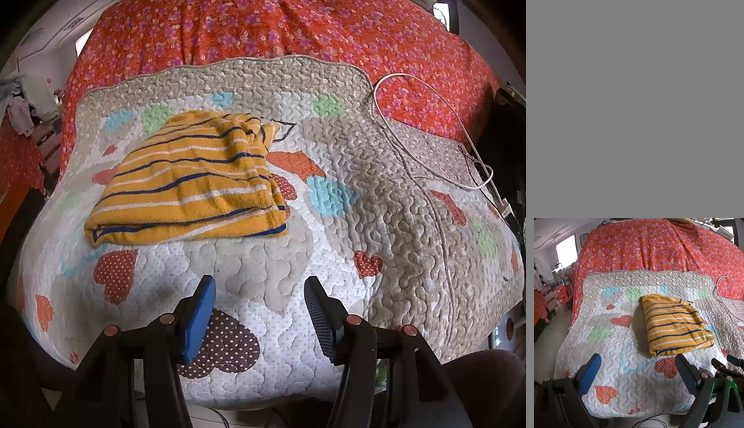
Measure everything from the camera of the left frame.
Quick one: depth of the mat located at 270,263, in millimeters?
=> About 178 mm.
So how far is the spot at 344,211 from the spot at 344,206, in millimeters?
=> About 12 mm.
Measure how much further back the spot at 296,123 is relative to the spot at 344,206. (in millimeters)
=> About 106 mm.
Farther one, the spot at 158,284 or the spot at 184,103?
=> The spot at 184,103.
